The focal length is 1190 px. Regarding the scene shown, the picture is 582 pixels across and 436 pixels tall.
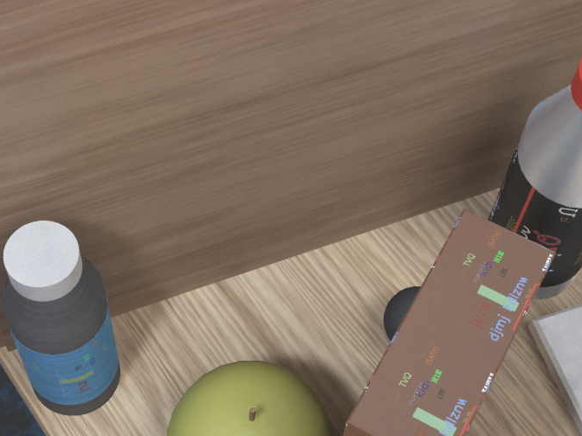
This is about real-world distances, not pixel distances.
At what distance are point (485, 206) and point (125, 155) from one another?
0.237 metres

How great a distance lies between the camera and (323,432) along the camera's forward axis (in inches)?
20.36

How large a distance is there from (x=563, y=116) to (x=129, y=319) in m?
0.236

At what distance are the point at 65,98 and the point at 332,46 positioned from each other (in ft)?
0.355

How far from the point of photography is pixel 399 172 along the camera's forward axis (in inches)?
23.06

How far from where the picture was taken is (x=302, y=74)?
0.479 m

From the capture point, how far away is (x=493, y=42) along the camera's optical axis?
0.516 m

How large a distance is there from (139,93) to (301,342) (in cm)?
19.6

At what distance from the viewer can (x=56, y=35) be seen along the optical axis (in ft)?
1.314

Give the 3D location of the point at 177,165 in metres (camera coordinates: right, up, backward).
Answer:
(-0.047, 0.022, -0.501)

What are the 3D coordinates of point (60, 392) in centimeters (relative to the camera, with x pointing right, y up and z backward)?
(-10.6, -8.0, -54.5)

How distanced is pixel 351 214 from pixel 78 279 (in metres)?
0.172

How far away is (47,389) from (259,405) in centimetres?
10.6

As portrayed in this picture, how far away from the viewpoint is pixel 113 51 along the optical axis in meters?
0.419

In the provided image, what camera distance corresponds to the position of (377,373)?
1.332 ft

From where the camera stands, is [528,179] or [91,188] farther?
[528,179]

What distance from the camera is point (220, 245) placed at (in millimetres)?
578

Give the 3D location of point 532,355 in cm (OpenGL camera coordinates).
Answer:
(12.0, -6.9, -60.0)

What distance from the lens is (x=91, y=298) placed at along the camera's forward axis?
496 millimetres
